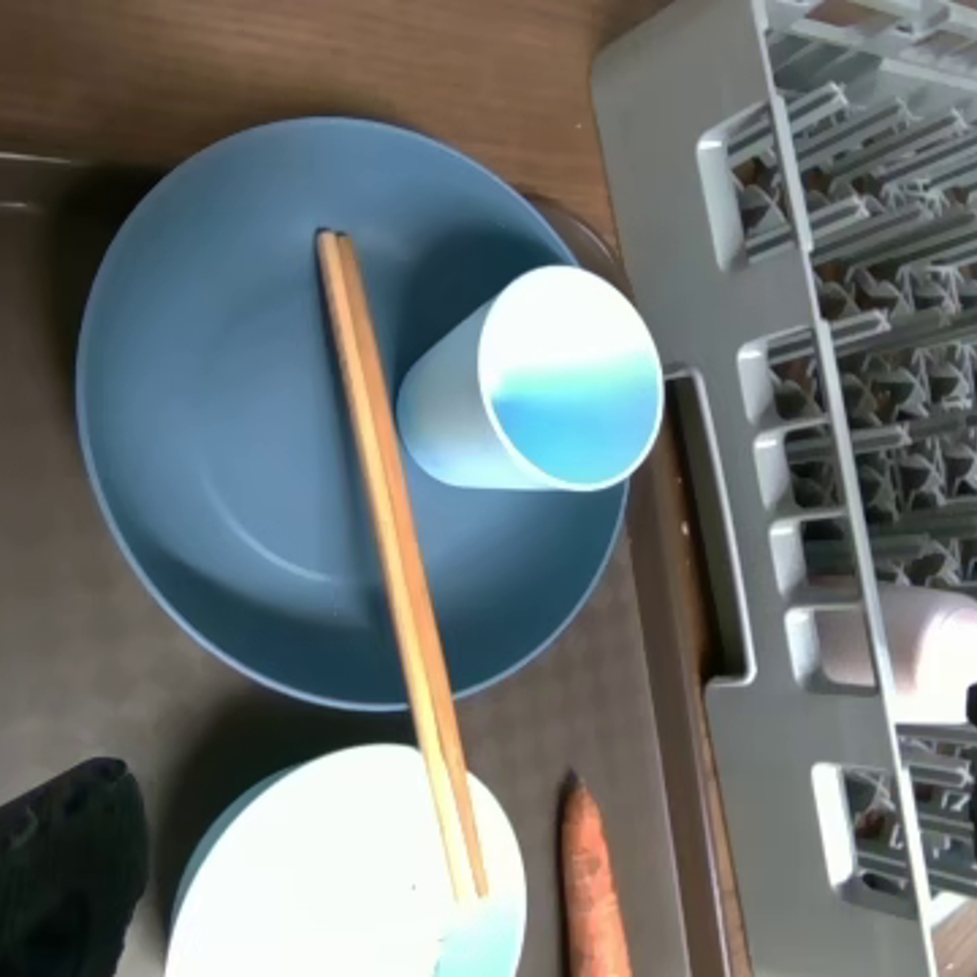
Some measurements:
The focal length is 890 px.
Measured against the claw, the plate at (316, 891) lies left.
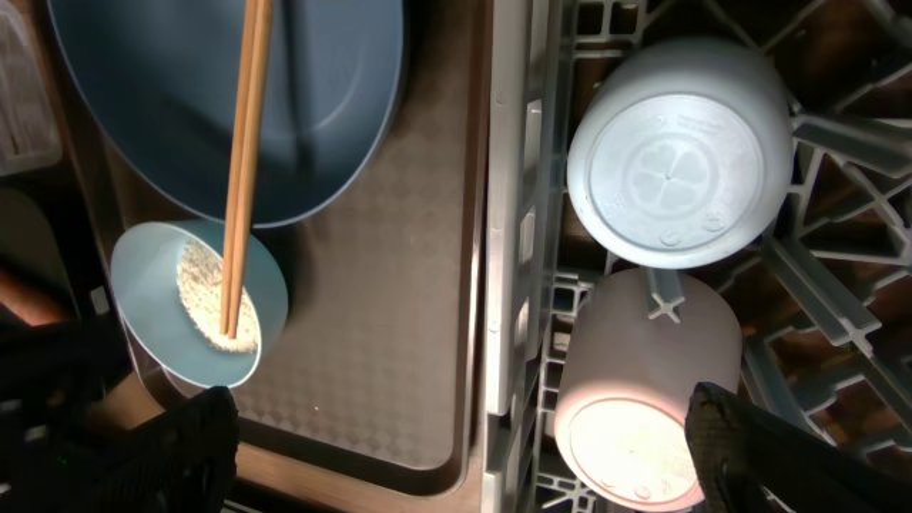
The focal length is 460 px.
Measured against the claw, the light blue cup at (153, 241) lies left.
